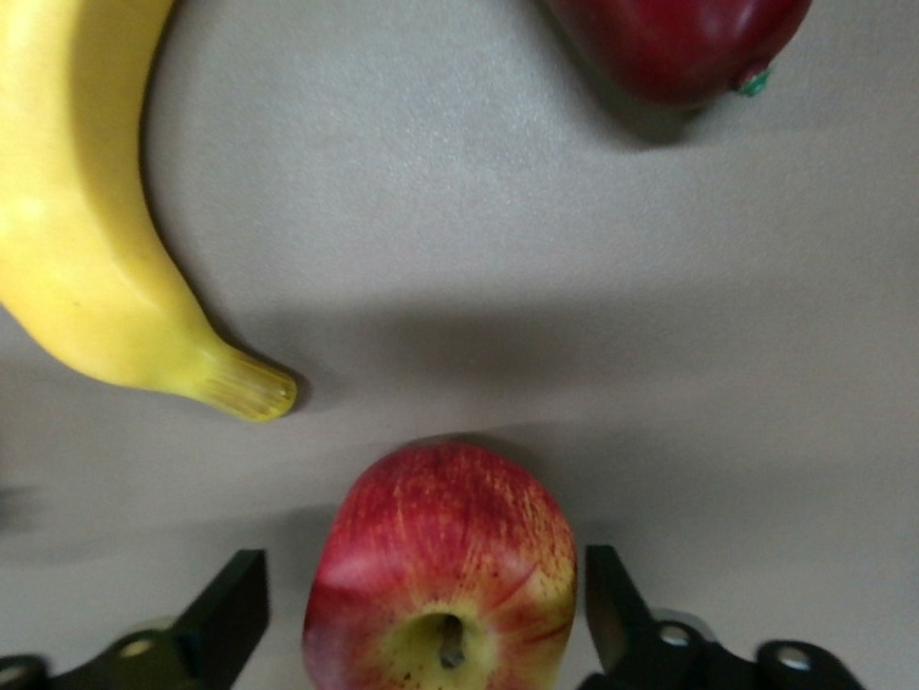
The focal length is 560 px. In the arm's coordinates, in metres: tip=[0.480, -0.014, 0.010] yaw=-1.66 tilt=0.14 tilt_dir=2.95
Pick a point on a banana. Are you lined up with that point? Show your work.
Banana: pixel (99, 246)
Where the gripper would land: (429, 561)
Error right in the picture: about -0.076 m
Error up in the picture: about 0.094 m
Picture right, in the arm's axes = (cos(yaw), sin(yaw)) = (cos(-1.66), sin(-1.66)) = (-0.089, -0.996)
Picture up, in the arm's axes = (-sin(yaw), cos(yaw)) = (0.996, -0.089)
Move = error right * picture right + error up * picture up = -0.076 * (-0.089, -0.996) + 0.094 * (0.996, -0.089) = (0.100, 0.067) m
New position = tip + move = (0.480, -0.014) + (0.100, 0.067) = (0.580, 0.053) m
Length of the move = sqrt(0.100^2 + 0.067^2) = 0.120 m
Lined up (within 0.02 m)? 0.120 >= 0.02, so no
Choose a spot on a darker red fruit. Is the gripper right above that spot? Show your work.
Darker red fruit: pixel (675, 45)
Where the gripper would land: (429, 561)
Error right in the picture: about 0.056 m
Error up in the picture: about 0.133 m
Picture right, in the arm's axes = (cos(yaw), sin(yaw)) = (cos(-1.66), sin(-1.66)) = (-0.089, -0.996)
Picture up, in the arm's axes = (-sin(yaw), cos(yaw)) = (0.996, -0.089)
Move = error right * picture right + error up * picture up = 0.056 * (-0.089, -0.996) + 0.133 * (0.996, -0.089) = (0.127, -0.068) m
New position = tip + move = (0.480, -0.014) + (0.127, -0.068) = (0.607, -0.082) m
Length of the move = sqrt(0.127^2 + (-0.068)^2) = 0.144 m
Lined up (within 0.02 m)? 0.144 >= 0.02, so no
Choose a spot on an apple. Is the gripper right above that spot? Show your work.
Apple: pixel (442, 568)
Where the gripper would land: (429, 561)
Error right in the picture: about 0.007 m
Error up in the picture: about 0.026 m
Picture right, in the arm's axes = (cos(yaw), sin(yaw)) = (cos(-1.66), sin(-1.66)) = (-0.089, -0.996)
Picture up, in the arm's axes = (-sin(yaw), cos(yaw)) = (0.996, -0.089)
Move = error right * picture right + error up * picture up = 0.007 * (-0.089, -0.996) + 0.026 * (0.996, -0.089) = (0.025, -0.009) m
New position = tip + move = (0.480, -0.014) + (0.025, -0.009) = (0.505, -0.023) m
Length of the move = sqrt(0.025^2 + (-0.009)^2) = 0.027 m
Lined up (within 0.02 m)? 0.027 >= 0.02, so no
